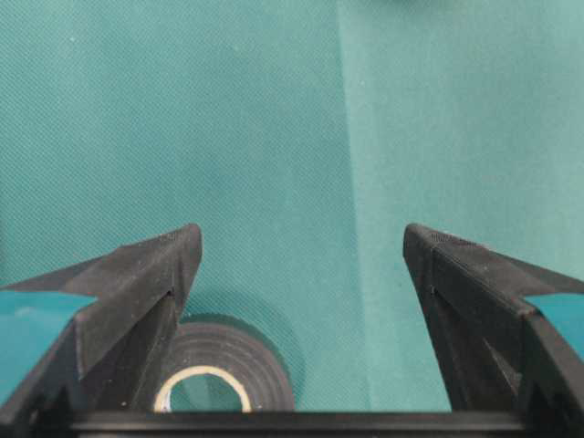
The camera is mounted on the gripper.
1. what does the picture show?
a gripper's two dark fingers hover over a green cloth surface, with a dark ring that looks like a roll of tape lying near the left finger.
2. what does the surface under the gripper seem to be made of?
it looks like woven fabric.
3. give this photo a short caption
dark ring on green cloth
4. I'd like the distance from the camera to the black roll at pixel (237, 359). Roughly is fine. Answer in a sentence.
The black roll at pixel (237, 359) lies at roughly 0.22 m from the camera.
5. For this image, determine the depth of point (221, 38). Roughly is fine. Answer in a sentence.
The distance from the camera to point (221, 38) comes out to 0.24 m.
